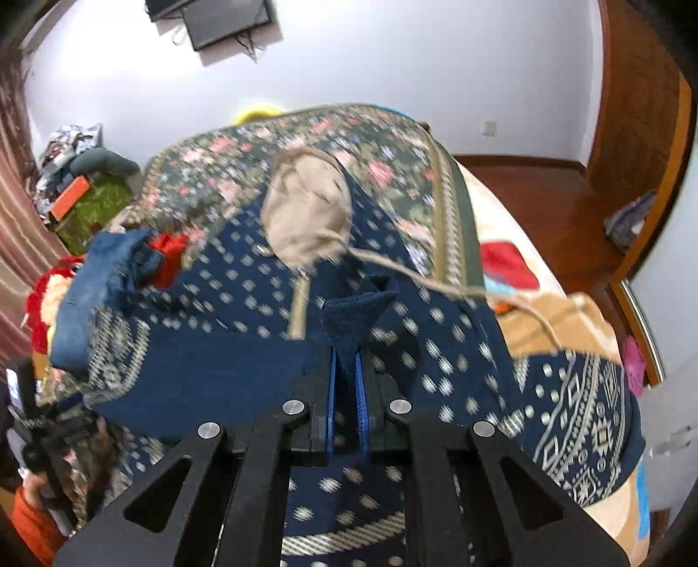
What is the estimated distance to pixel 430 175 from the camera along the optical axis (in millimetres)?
418

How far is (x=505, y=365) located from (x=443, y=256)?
0.16 metres

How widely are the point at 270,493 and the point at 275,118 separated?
773 mm

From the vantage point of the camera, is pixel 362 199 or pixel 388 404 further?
pixel 362 199

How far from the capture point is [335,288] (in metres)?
0.23

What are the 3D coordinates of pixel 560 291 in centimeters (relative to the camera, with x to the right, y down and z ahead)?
(31.3, 0.5, 29.0)

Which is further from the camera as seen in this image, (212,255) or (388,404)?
(212,255)

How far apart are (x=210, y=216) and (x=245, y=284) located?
0.31 meters

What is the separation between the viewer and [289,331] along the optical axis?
0.803 ft

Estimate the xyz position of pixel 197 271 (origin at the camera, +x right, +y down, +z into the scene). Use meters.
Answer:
(-0.163, -0.020, 0.277)

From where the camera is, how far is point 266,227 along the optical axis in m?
0.31

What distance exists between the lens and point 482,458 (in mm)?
53

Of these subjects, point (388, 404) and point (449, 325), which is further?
point (449, 325)

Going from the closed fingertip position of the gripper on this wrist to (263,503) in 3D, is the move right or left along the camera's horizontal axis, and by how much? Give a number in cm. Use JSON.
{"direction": "left", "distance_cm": 1.8}

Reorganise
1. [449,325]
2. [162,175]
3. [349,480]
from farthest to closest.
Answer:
[162,175] → [449,325] → [349,480]

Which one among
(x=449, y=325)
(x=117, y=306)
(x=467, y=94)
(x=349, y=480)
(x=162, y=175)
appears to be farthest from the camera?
(x=467, y=94)

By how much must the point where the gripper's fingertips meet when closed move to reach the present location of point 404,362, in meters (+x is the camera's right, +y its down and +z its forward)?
(0.052, 0.026, 0.086)

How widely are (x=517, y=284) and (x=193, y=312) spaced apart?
15.19 inches

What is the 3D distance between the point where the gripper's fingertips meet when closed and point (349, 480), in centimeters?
10.3

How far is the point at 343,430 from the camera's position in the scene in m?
0.18

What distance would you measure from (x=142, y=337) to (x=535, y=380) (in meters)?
0.40

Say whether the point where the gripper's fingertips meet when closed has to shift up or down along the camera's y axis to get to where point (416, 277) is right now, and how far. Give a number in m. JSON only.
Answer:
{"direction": "up", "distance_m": 0.046}

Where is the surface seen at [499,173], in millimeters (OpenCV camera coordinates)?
(926, -670, 1269)

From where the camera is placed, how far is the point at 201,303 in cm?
26.2

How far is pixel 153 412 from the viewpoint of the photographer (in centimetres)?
21.0

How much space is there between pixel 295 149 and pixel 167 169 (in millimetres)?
340

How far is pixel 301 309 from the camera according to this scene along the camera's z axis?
0.24 metres
